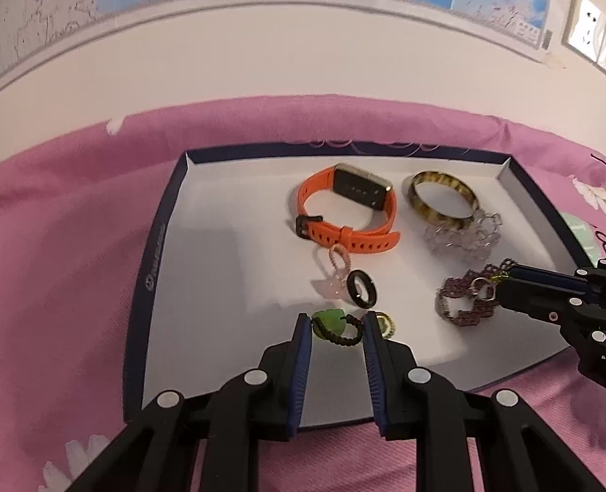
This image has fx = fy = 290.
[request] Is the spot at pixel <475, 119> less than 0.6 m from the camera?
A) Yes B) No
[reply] A)
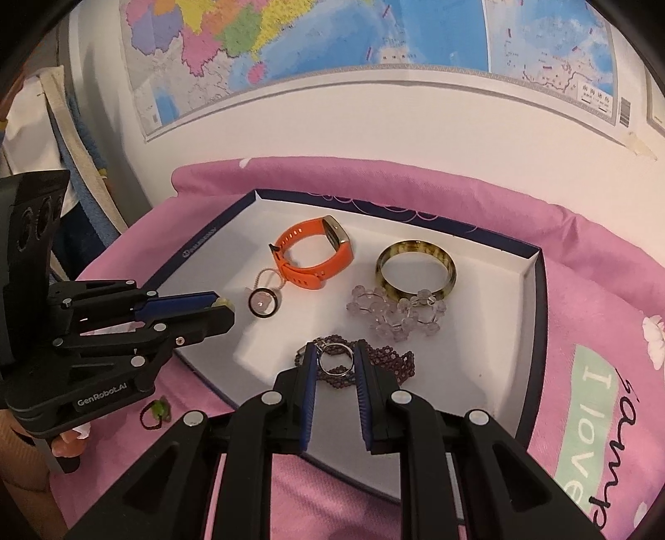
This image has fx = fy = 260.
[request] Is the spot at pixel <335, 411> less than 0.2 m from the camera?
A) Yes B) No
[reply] A)
